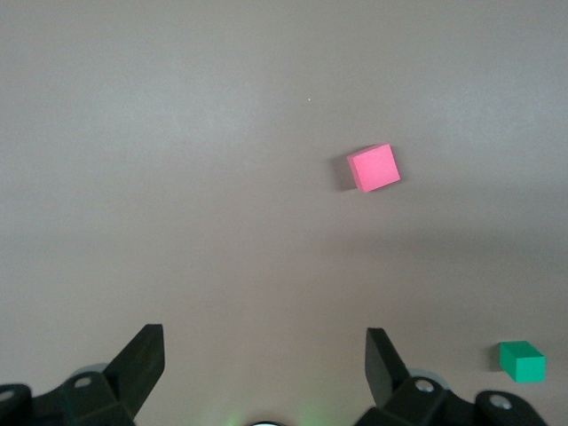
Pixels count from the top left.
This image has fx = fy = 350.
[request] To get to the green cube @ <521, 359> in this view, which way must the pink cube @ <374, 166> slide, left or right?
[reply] right
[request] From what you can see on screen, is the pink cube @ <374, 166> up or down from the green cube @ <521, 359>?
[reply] up
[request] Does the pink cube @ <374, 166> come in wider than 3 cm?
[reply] yes
